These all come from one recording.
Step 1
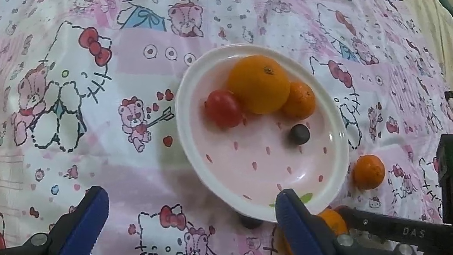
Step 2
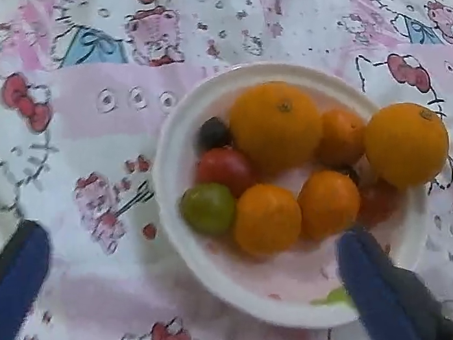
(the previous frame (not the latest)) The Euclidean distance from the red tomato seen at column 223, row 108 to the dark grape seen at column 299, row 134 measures 90 mm.
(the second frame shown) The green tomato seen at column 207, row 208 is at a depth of 230 mm.
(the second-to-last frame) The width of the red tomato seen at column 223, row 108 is 34 mm.
